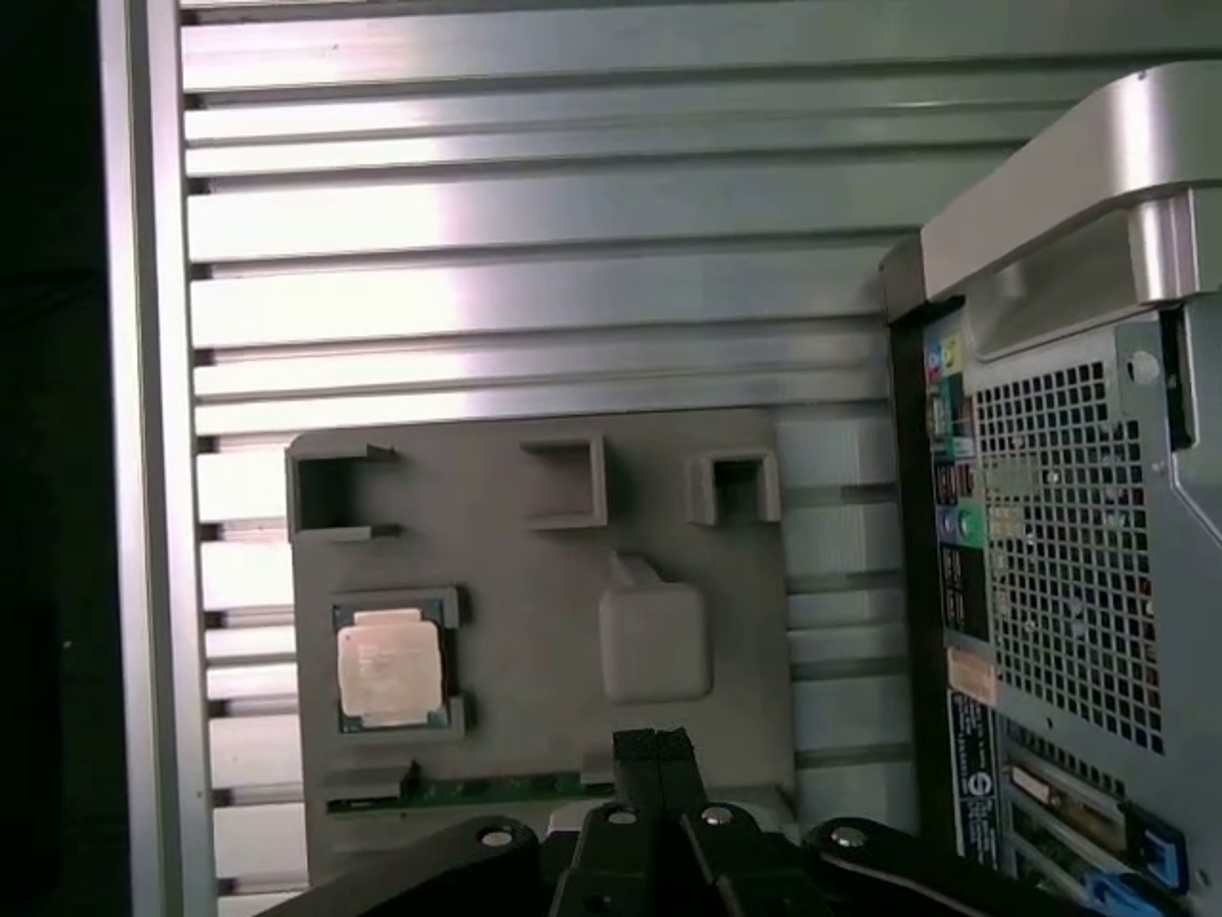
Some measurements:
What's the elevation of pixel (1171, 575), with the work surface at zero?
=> ~150 mm
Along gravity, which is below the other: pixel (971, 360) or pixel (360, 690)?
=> Pixel (360, 690)
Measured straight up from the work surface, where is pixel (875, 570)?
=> ~0 mm
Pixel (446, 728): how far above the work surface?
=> ~17 mm
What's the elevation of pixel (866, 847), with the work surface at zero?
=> ~237 mm
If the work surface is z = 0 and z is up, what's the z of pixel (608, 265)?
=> ~0 mm
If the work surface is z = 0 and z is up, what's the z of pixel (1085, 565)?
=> ~114 mm
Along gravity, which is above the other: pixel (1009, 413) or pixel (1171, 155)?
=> Pixel (1171, 155)
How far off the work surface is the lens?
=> ~344 mm
